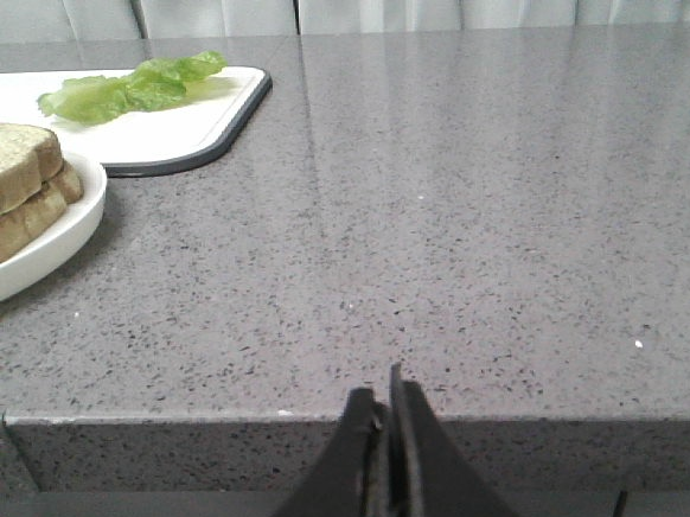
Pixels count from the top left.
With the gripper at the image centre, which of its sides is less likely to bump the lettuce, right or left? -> Right
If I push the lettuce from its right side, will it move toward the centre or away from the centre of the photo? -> Away from the centre
